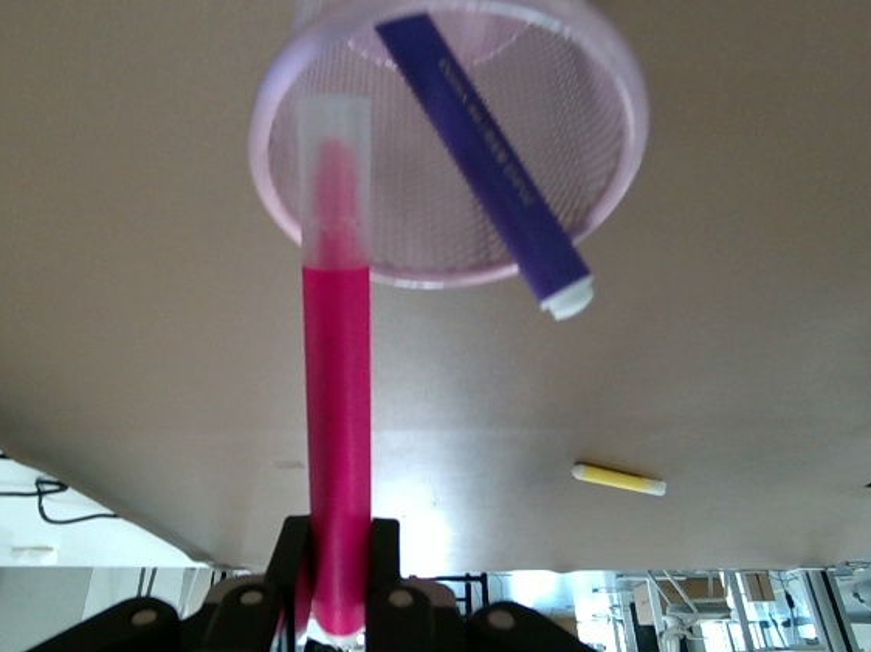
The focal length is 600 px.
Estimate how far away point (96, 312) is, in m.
0.37
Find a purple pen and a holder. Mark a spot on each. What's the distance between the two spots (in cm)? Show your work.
Purple pen: at (492, 161), depth: about 14.3 cm
Holder: at (599, 197), depth: about 14.4 cm
Difference in the image plane: about 2.7 cm
Depth difference = 14.4 - 14.3 = 0.1 cm
Total distance = sqrt(difference in the image plane^2 + depth difference^2) = sqrt(2.7^2 + 0.1^2) = 2.7 cm
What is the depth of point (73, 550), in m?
1.06
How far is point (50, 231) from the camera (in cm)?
30.3
